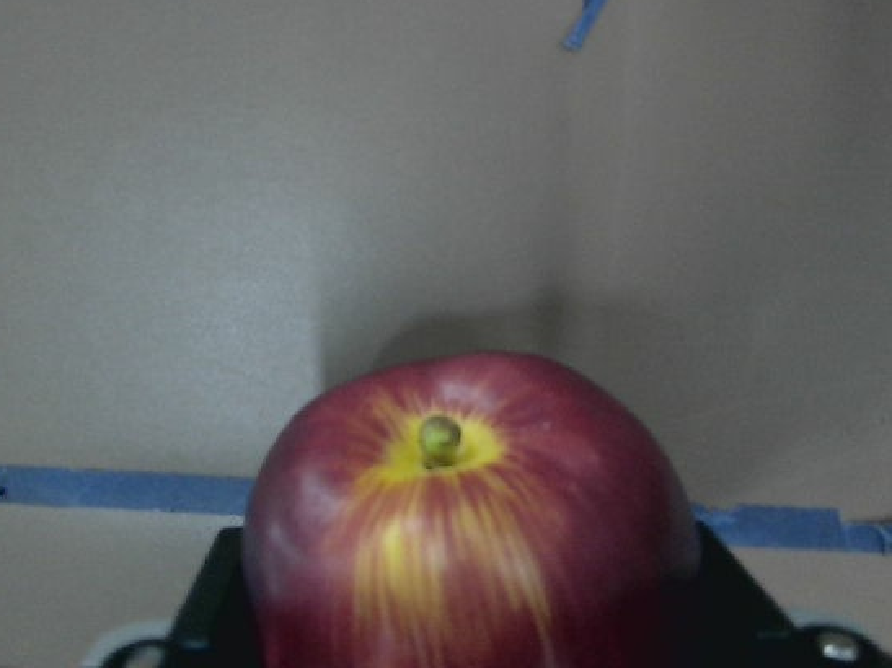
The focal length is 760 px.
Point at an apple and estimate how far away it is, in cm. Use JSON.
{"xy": [470, 512], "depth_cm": 11.7}
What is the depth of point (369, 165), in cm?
15.7
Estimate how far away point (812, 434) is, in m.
0.156
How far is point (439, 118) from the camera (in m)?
0.153
